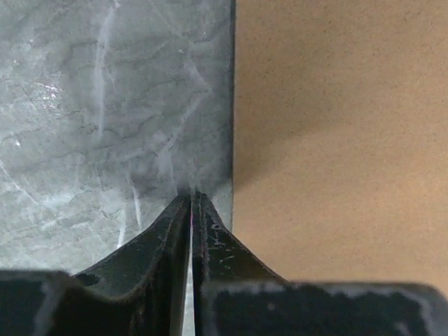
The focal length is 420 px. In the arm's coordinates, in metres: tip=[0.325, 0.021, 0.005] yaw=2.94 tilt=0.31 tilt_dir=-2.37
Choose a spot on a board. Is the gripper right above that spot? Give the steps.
Board: pixel (425, 109)
Where the gripper would land: (189, 199)
Gap right in the image ≈ 0.077 m
Gap up in the image ≈ 0.034 m
Image right, in the arm's axes = (cos(yaw), sin(yaw)) = (cos(2.94), sin(2.94)) = (-0.980, 0.200)
Image up, in the arm's axes = (-sin(yaw), cos(yaw)) = (-0.200, -0.980)
Move = gap right × image right + gap up × image up = 0.077 × (-0.980, 0.200) + 0.034 × (-0.200, -0.980) = (-0.082, -0.018) m
New position = tip + move = (0.325, 0.021) + (-0.082, -0.018) = (0.243, 0.003) m
Distance to move = √((-0.082)² + (-0.018)²) = 0.084 m
Lined up (within 0.02 m)? 0.084 ≥ 0.02, so no
